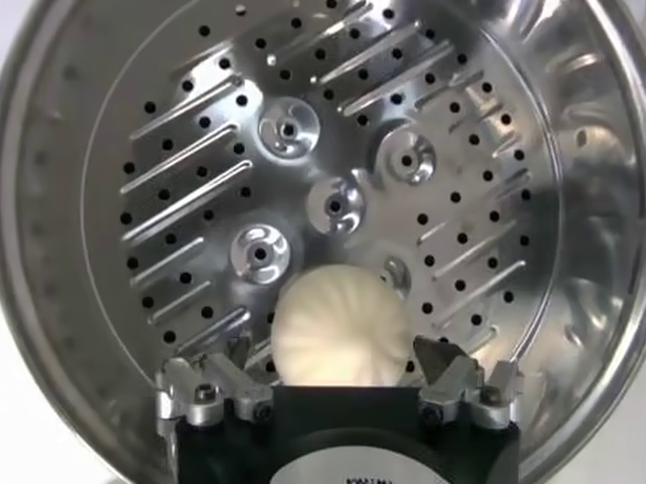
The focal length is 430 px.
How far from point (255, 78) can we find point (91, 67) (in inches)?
3.39

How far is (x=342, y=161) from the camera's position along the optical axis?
0.831 feet

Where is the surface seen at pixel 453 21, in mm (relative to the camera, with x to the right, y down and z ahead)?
(79, -133, 261)

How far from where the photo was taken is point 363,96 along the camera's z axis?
0.839ft

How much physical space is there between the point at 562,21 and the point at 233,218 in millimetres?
199

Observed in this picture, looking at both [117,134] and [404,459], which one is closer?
[404,459]

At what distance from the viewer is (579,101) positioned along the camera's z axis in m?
0.231

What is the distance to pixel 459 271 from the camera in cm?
25.8

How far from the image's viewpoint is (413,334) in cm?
25.5

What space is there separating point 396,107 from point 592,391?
0.177m

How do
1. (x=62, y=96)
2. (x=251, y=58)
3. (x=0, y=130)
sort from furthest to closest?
(x=251, y=58) > (x=62, y=96) > (x=0, y=130)

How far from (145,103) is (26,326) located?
13.7 cm

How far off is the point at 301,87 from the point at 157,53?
0.277 feet

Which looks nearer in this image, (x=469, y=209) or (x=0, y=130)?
(x=0, y=130)

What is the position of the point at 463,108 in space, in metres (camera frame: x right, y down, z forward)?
(0.085, -0.081, 0.263)

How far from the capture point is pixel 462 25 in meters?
0.261

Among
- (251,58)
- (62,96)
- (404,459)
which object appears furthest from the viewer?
(251,58)

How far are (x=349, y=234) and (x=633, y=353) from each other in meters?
0.146

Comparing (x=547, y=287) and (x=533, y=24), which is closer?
(x=533, y=24)

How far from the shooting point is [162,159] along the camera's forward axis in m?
0.244

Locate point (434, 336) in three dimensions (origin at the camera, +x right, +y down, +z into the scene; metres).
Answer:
(0.066, 0.055, 0.255)

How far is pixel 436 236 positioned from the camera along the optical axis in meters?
0.258

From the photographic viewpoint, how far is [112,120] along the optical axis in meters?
0.240
